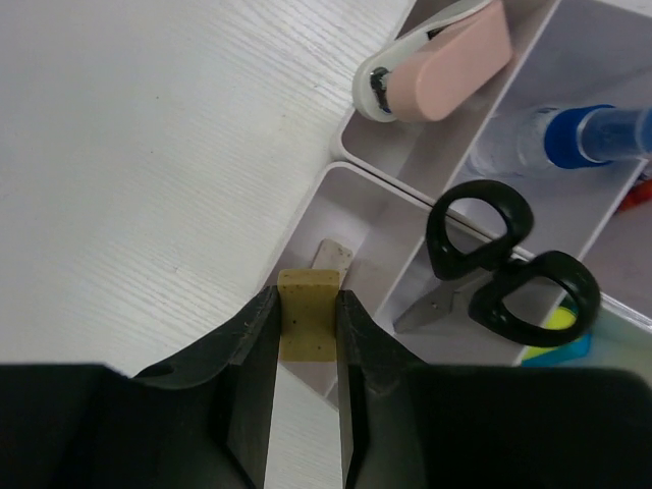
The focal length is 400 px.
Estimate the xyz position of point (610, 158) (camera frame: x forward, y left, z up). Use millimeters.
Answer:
(133, -98, 31)

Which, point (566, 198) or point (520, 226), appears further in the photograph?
point (566, 198)

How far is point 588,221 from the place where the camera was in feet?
0.481

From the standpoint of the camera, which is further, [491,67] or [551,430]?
[491,67]

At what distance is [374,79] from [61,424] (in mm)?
157

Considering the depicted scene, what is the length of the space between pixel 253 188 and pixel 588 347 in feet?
0.628

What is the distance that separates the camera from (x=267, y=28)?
0.741 feet

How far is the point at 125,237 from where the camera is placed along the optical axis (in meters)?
0.245

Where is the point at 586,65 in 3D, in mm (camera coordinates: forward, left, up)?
(171, -115, 81)

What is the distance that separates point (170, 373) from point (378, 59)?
140 millimetres

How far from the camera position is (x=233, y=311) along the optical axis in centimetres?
25.7

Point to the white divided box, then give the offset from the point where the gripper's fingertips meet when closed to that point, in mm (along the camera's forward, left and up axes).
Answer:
[402,153], offset (91, -54, 76)

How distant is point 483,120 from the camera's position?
0.154 metres

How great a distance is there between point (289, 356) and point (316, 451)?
0.174m

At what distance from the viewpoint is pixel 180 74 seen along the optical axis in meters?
0.229

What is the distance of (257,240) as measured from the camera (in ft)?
0.817

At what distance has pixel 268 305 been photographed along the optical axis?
0.398ft

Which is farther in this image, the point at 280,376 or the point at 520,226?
the point at 280,376
